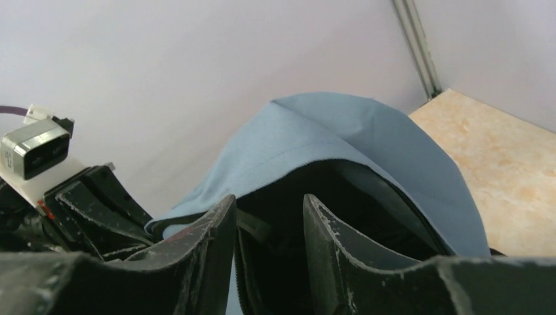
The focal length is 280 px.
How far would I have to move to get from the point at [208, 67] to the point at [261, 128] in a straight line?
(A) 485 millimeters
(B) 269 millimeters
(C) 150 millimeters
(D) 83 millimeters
(A) 485 millimeters
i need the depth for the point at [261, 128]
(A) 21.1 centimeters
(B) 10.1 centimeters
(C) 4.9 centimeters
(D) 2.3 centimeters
(A) 21.1 centimeters
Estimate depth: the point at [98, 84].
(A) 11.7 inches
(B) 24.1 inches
(B) 24.1 inches
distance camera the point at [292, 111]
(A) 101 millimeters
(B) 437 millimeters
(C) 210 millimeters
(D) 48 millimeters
(C) 210 millimeters
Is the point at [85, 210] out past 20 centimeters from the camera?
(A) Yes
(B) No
(A) Yes
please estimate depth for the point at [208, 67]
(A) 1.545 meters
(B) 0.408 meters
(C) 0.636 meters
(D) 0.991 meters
(C) 0.636 meters
